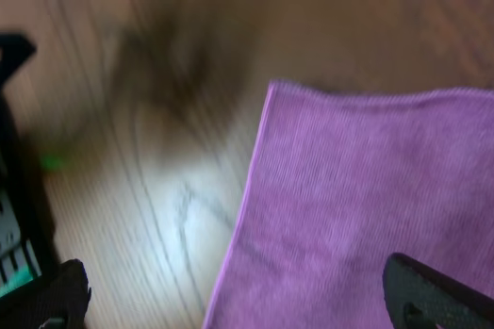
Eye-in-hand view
**aim check on the purple cloth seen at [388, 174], tolerance 48 mm**
nope

**how far ahead along the gripper direction is the purple cloth
(Unit: millimeters) Roughly is fine.**
125 mm

